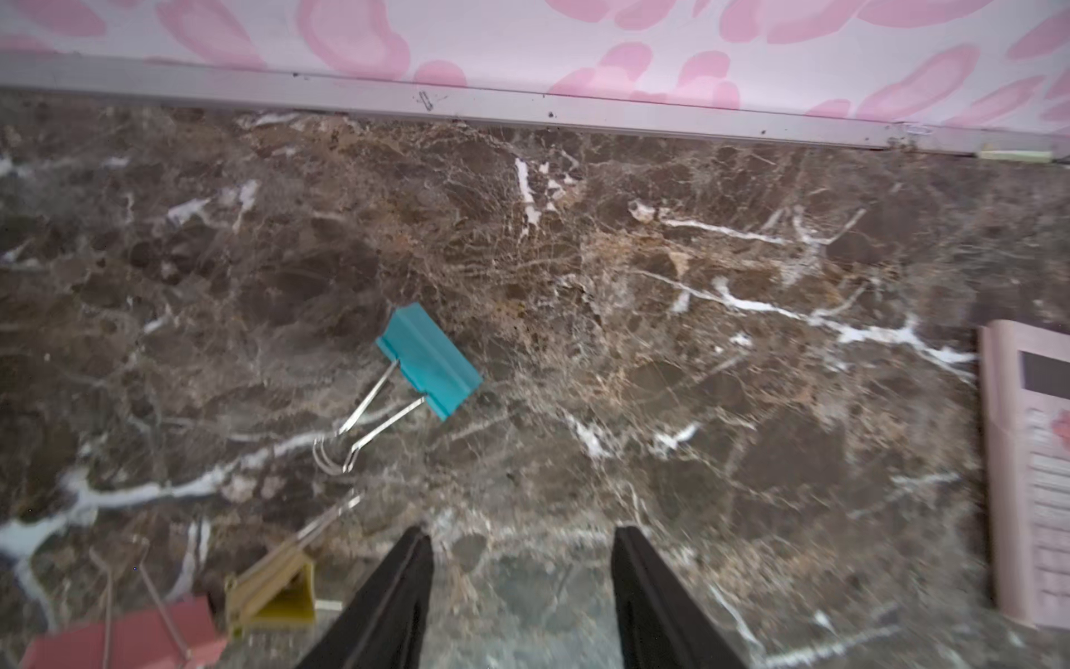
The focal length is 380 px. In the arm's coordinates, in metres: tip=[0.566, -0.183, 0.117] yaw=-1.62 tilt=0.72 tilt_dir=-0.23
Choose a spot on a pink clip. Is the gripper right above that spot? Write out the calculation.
Pink clip: pixel (128, 640)
Where the gripper would land: (493, 490)
Offset right in the picture ≈ -0.132 m
Offset up in the picture ≈ -0.042 m
Picture right, in the arm's axes = (cos(yaw), sin(yaw)) = (cos(-1.62), sin(-1.62)) = (-0.049, -0.999)
Picture up, in the arm's axes = (-sin(yaw), cos(yaw)) = (0.999, -0.049)
Move = offset right * picture right + offset up * picture up = -0.132 * (-0.049, -0.999) + (-0.042) * (0.999, -0.049) = (-0.035, 0.134) m
New position = tip + move = (0.566, -0.183) + (-0.035, 0.134) = (0.531, -0.049) m
Length of the move = sqrt((-0.035)^2 + 0.134^2) = 0.138 m
Lined up (within 0.02 m)? 0.138 >= 0.02, so no
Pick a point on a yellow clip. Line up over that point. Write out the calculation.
Yellow clip: pixel (277, 591)
Where the gripper would land: (493, 490)
Offset right in the picture ≈ -0.078 m
Offset up in the picture ≈ -0.024 m
Picture right, in the arm's axes = (cos(yaw), sin(yaw)) = (cos(-1.62), sin(-1.62)) = (-0.049, -0.999)
Picture up, in the arm's axes = (-sin(yaw), cos(yaw)) = (0.999, -0.049)
Move = offset right * picture right + offset up * picture up = -0.078 * (-0.049, -0.999) + (-0.024) * (0.999, -0.049) = (-0.020, 0.079) m
New position = tip + move = (0.566, -0.183) + (-0.020, 0.079) = (0.546, -0.104) m
Length of the move = sqrt((-0.020)^2 + 0.079^2) = 0.081 m
Lined up before moving (within 0.02 m)? 0.081 >= 0.02, so no
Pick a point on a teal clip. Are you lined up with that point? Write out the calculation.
Teal clip: pixel (429, 362)
Where the gripper would land: (493, 490)
Offset right in the picture ≈ -0.033 m
Offset up in the picture ≈ 0.056 m
Picture right, in the arm's axes = (cos(yaw), sin(yaw)) = (cos(-1.62), sin(-1.62)) = (-0.049, -0.999)
Picture up, in the arm's axes = (-sin(yaw), cos(yaw)) = (0.999, -0.049)
Move = offset right * picture right + offset up * picture up = -0.033 * (-0.049, -0.999) + 0.056 * (0.999, -0.049) = (0.058, 0.030) m
New position = tip + move = (0.566, -0.183) + (0.058, 0.030) = (0.624, -0.153) m
Length of the move = sqrt(0.058^2 + 0.030^2) = 0.065 m
Lined up (within 0.02 m)? 0.065 >= 0.02, so no
